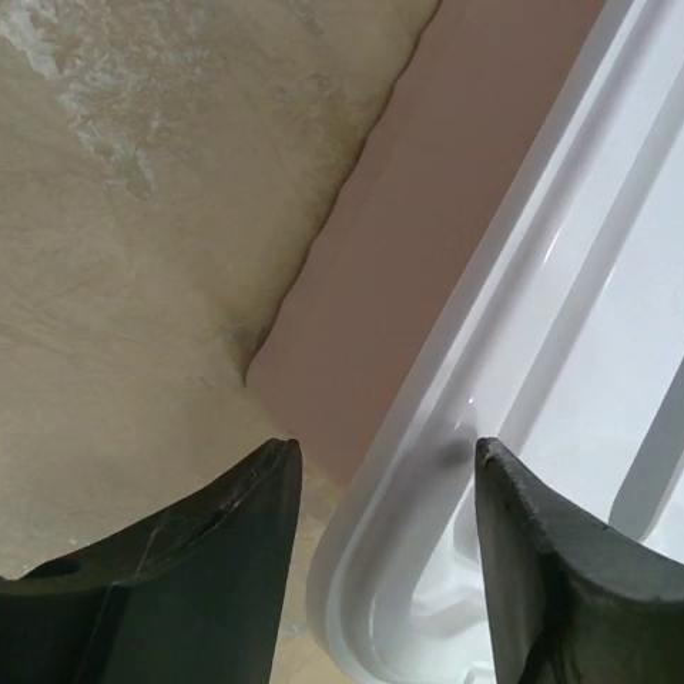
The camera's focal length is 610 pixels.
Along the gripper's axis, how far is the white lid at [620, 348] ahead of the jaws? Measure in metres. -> 0.044 m
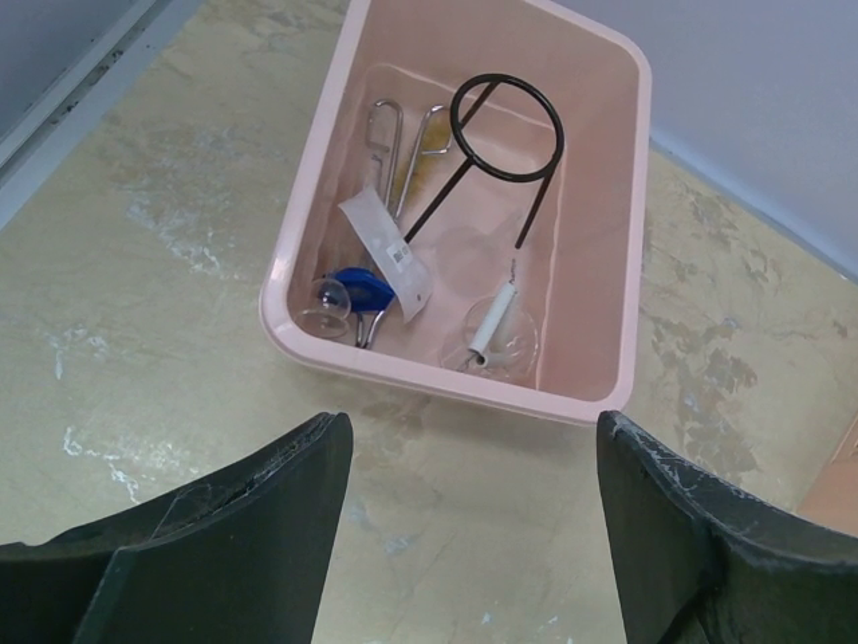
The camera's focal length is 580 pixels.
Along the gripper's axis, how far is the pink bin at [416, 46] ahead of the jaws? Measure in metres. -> 0.377 m
